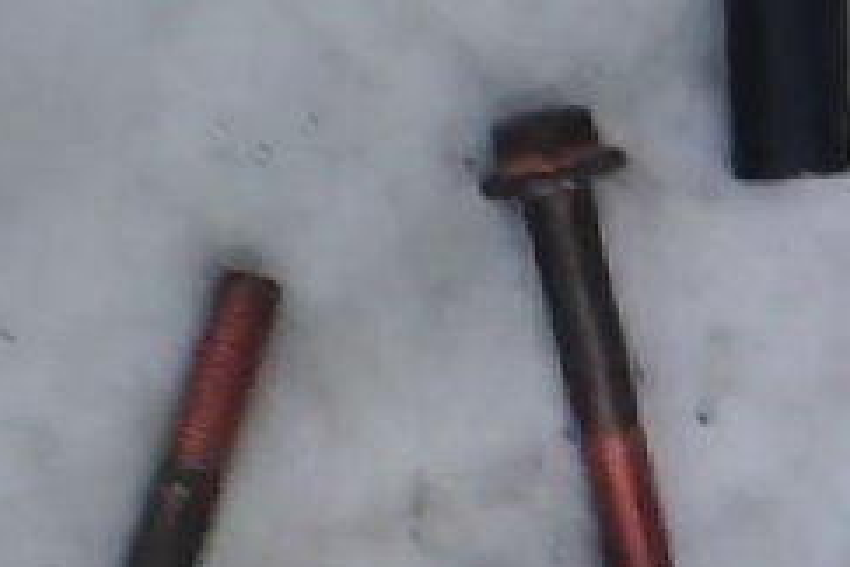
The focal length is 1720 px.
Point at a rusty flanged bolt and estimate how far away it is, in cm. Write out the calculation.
Pixel: (550, 155)
Edges: (547, 114), (595, 513)
Size in pixels = sqrt((595 - 547)**2 + (513 - 114)**2) = 402 px
Real size ~ 6.0 cm
Depth = focal length * real size / size in pixels = 1720 * 6.0 / 402 = 25.7 cm
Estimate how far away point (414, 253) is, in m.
0.24
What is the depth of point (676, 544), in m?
0.26
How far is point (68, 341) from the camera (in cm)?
23.0
